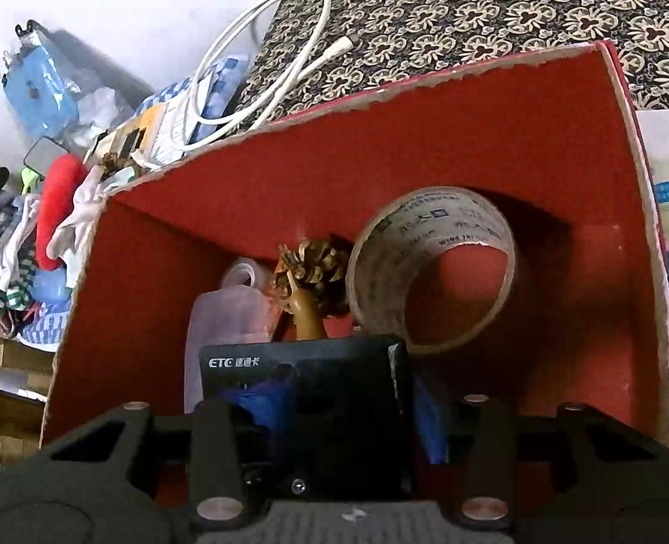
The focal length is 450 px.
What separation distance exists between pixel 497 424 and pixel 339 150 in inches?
5.74

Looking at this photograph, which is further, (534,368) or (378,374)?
(534,368)

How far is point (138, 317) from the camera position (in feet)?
0.91

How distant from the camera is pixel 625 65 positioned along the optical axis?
23.0cm

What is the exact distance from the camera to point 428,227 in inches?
9.27

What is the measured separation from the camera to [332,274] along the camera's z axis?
0.27m

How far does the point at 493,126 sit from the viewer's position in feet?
0.53

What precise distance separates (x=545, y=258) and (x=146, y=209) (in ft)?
0.79

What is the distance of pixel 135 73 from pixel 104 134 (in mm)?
162

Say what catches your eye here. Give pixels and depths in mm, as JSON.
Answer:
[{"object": "open red box", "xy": [474, 116], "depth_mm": 159}, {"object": "patterned cloth", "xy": [656, 25], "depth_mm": 221}]

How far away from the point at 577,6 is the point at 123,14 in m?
0.66

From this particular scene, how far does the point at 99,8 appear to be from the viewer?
572mm

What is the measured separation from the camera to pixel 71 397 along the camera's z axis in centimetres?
23.1

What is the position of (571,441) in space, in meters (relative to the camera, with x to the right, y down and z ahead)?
(0.041, 0.030, 0.068)

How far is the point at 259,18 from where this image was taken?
579 mm

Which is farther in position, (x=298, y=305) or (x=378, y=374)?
(x=298, y=305)

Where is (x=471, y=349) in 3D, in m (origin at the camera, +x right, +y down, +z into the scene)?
(0.056, 0.032, 0.178)

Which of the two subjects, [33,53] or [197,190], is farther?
[33,53]
